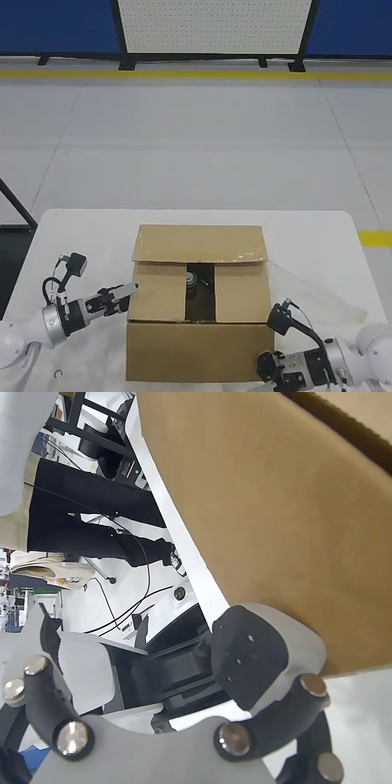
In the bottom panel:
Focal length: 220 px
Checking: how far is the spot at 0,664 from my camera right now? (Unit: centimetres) The spot at 0,664 is at a depth of 29 cm.
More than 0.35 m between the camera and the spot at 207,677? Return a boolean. true
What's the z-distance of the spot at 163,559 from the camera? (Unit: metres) The spot at 163,559 is at a depth of 1.09 m.
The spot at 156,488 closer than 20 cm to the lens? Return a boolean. false
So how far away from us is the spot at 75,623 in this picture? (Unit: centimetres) From the lens, the spot at 75,623 is about 229 cm away.
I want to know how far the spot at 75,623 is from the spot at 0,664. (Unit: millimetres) distance from the spot at 75,623 to the spot at 0,664 is roughly 2289 mm
